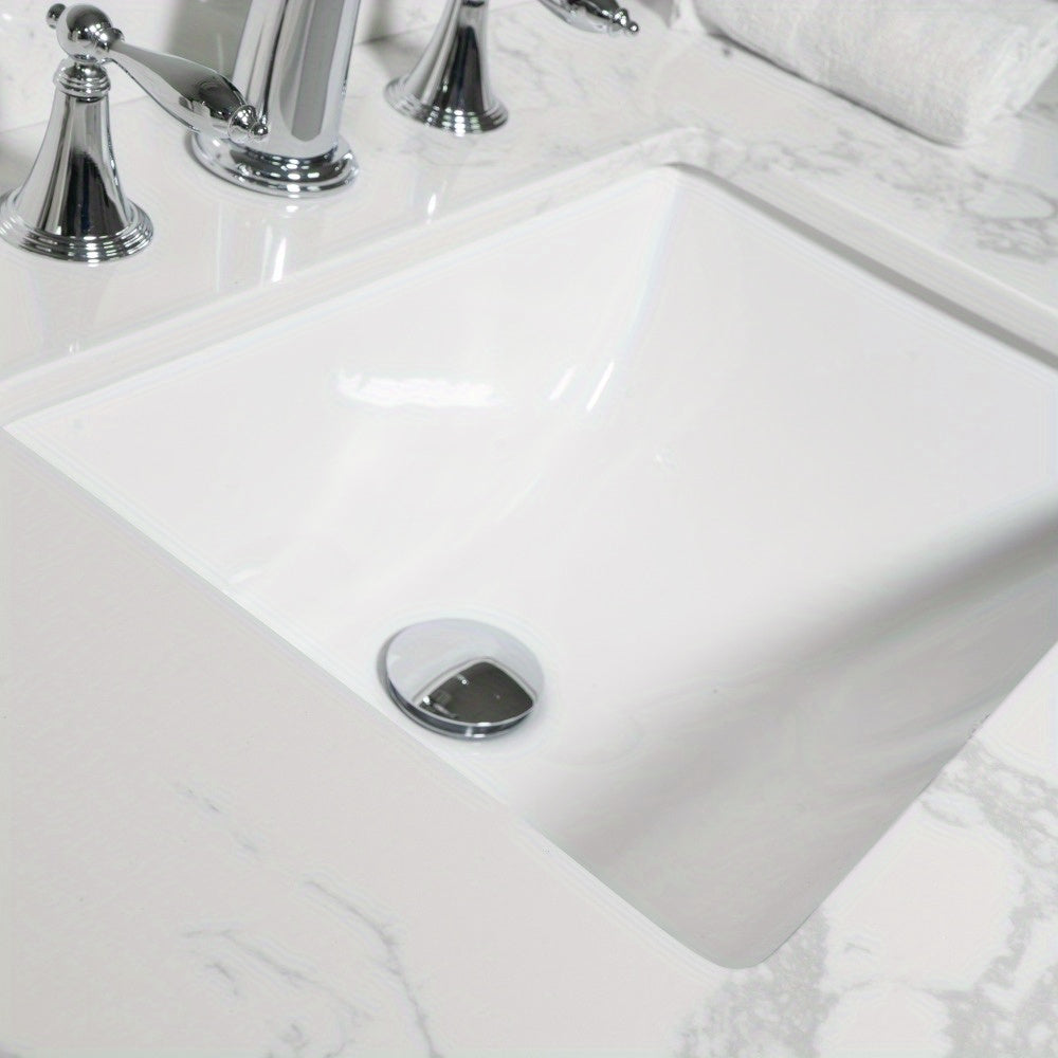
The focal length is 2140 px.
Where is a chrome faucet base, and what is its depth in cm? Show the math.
Location: (276, 167)
Edge pixels: (196, 157), (354, 176)
Apparent size = √((354 - 196)² + (176 - 157)²) = 159 px
Physical size ≈ 6.4 cm
Depth = focal length × physical size / apparent size = 2140 × 6.4 / 159 = 86.1 cm
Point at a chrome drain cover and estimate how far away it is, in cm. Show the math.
Location: (462, 677)
Edge pixels: (384, 660), (539, 694)
Apparent size = √((539 - 384)² + (694 - 660)²) = 159 px
Physical size ≈ 6.2 cm
Depth = focal length × physical size / apparent size = 2140 × 6.2 / 159 = 83.4 cm
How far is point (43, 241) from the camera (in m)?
0.79
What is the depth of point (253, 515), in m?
0.82
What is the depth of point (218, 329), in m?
0.80
